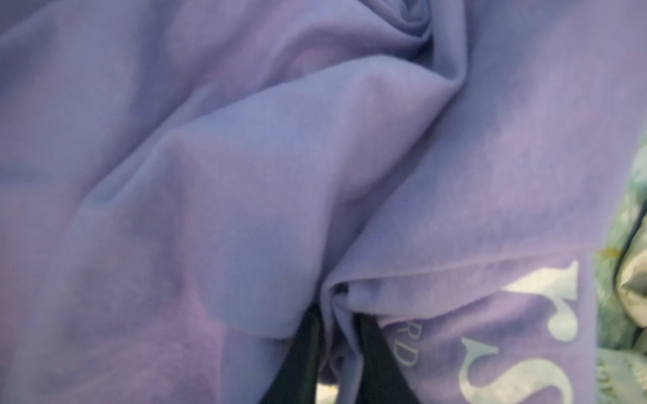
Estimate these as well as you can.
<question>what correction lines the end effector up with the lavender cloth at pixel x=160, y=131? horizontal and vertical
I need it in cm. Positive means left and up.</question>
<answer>[+5.7, +7.0]</answer>
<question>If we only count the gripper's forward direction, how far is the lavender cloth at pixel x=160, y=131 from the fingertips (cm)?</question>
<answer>1.4</answer>
